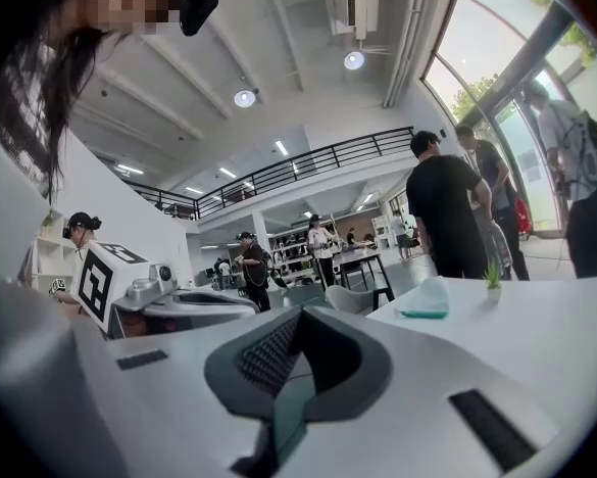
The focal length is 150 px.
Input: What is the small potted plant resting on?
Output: A white table
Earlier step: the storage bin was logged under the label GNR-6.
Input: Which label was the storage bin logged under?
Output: GNR-6
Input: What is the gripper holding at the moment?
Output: Nothing
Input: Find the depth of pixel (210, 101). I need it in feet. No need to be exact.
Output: The camera is 11 feet from pixel (210, 101).
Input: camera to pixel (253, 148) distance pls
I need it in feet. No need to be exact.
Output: Maybe 15 feet.
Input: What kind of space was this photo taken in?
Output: A large indoor workspace
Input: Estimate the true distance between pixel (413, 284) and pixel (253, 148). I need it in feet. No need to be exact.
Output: Estimated: 19 feet.
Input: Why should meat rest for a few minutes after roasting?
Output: Resting lets the juices settle back through the meat, so it stays moist when cut.
